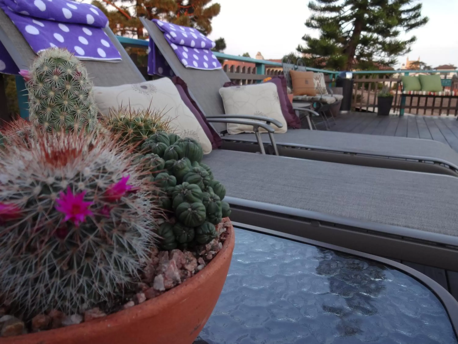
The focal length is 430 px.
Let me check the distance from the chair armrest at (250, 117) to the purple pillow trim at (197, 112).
30cm
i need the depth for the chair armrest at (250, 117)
198cm
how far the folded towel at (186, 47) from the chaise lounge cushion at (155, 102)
90cm
